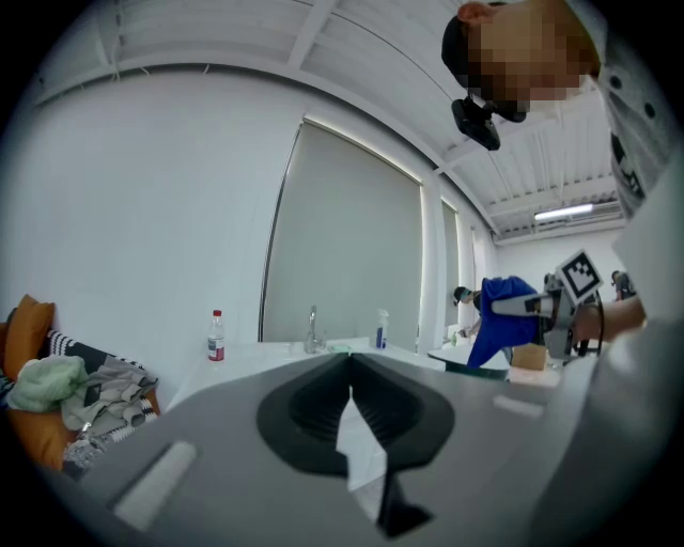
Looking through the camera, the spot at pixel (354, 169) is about 1.29m away.
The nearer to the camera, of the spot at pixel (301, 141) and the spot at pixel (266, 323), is the spot at pixel (266, 323).
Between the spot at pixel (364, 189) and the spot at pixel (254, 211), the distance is 0.96m.
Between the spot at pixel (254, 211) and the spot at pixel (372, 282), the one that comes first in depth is the spot at pixel (254, 211).
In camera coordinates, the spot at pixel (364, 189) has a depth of 1.33m.
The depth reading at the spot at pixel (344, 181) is 1.22m.
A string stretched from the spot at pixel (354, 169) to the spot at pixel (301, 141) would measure 0.50m.
